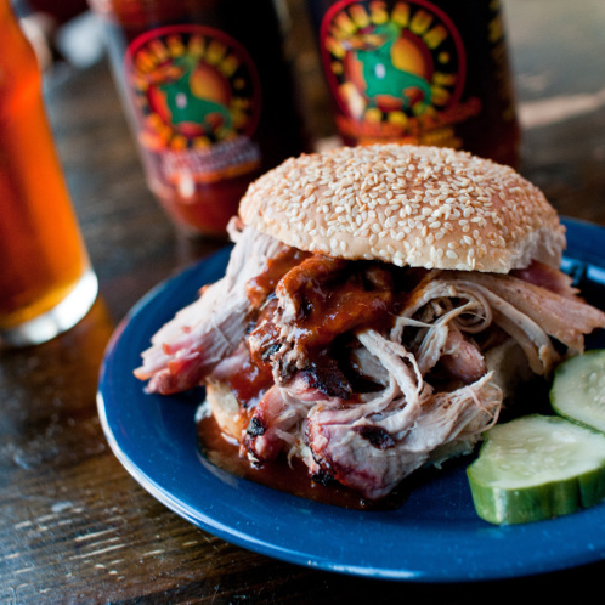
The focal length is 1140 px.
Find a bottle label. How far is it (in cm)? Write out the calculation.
Position in the image: (194, 102)
Opposite edges: (164, 27), (225, 177)
Span in pixels = √((225 − 164)² + (177 − 27)²) = 162 px
Physical span ≈ 7.0 cm
Distance = focal length × physical span ÷ span in pixels = 1140 × 7.0 ÷ 162 = 49.3 cm
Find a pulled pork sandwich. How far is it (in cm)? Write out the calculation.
Position in the image: (375, 312)
Opposite edges: (150, 389), (561, 239)
Span in pixels = √((561 − 150)² + (389 − 239)²) = 438 px
Physical span ≈ 14.5 cm
Distance = focal length × physical span ÷ span in pixels = 1140 × 14.5 ÷ 438 = 37.7 cm
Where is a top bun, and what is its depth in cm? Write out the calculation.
Position in the image: (407, 208)
Opposite edges: (247, 193), (563, 227)
Span in pixels = √((563 − 247)² + (227 − 193)²) = 318 px
Physical span ≈ 10.6 cm
Distance = focal length × physical span ÷ span in pixels = 1140 × 10.6 ÷ 318 = 38.0 cm
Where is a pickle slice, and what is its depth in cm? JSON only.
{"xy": [541, 470], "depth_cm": 32.8}
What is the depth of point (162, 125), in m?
0.498
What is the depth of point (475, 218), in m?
0.371
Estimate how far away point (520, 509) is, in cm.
32.1
